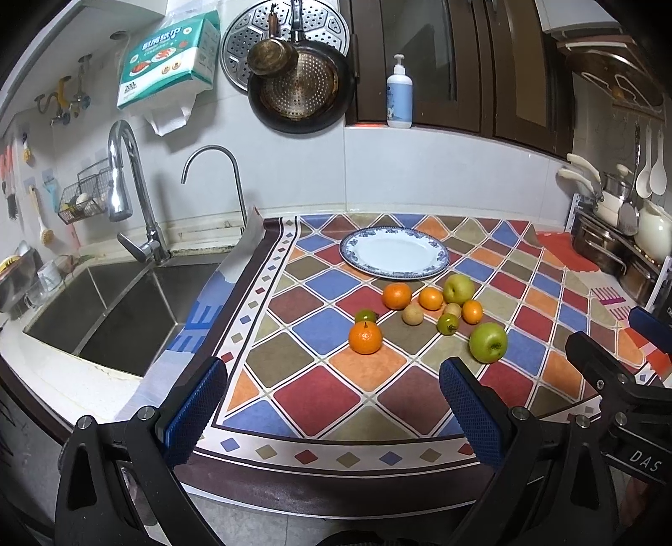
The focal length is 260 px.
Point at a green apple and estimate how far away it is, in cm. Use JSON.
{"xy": [488, 342], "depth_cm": 24.9}
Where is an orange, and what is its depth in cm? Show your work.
Pixel: (365, 338)
Edge pixels: (348, 337), (382, 337)
Span in the image = 382 − 348 = 34 px
Physical span ≈ 3.9 cm
Depth = focal length × physical span ÷ span in the image = 260 × 3.9 ÷ 34 = 29.8 cm
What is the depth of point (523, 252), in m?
0.50
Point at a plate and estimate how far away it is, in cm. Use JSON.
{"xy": [388, 253], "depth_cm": 50.5}
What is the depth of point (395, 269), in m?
0.45
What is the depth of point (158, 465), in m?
0.04
